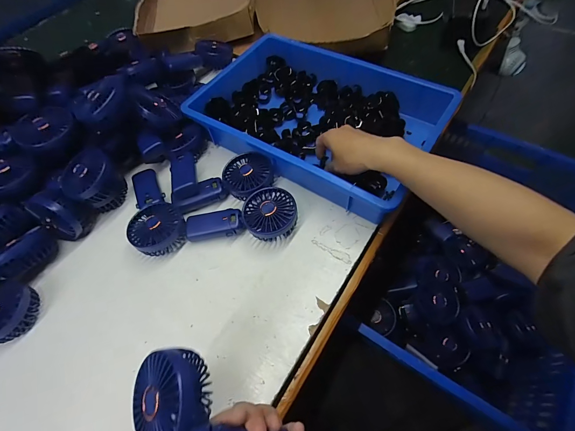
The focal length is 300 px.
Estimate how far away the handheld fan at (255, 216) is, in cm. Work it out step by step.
Edge pixels: (186, 219), (297, 219)
Physical size: about 18.2 cm
Size in the image = 297 - 186 = 111 px
Depth = focal length * physical size / size in the image = 300 * 18.2 / 111 = 49.2 cm
